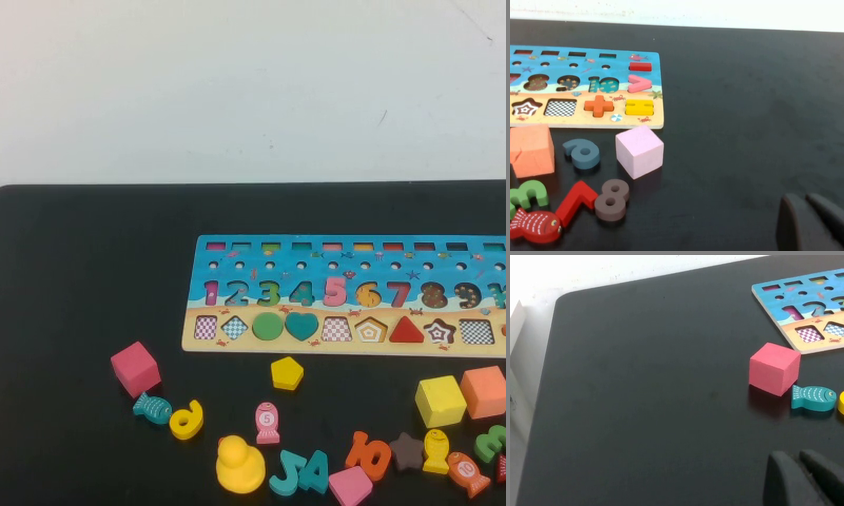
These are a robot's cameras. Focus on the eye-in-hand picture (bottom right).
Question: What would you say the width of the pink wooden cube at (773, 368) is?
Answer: 4.7 cm

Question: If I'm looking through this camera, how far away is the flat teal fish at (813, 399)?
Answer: 30.0 cm

